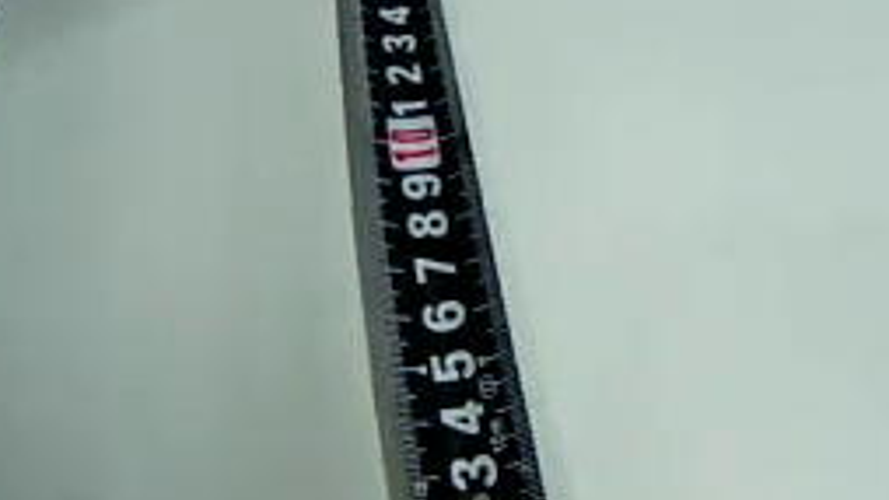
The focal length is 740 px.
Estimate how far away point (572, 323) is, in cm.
14.9
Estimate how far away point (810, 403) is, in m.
0.14
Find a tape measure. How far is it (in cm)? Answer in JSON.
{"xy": [449, 396], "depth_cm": 13.1}
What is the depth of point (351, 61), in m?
0.18
